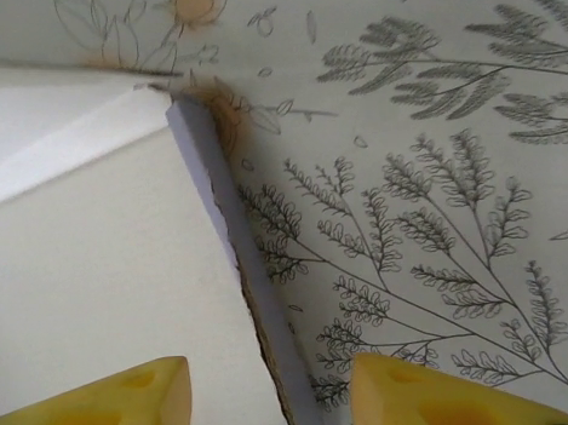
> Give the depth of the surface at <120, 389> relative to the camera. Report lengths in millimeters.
76 millimeters
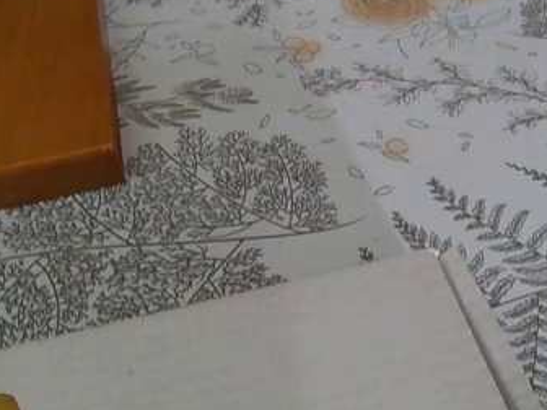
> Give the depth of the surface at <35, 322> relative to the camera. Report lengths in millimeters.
190 millimeters
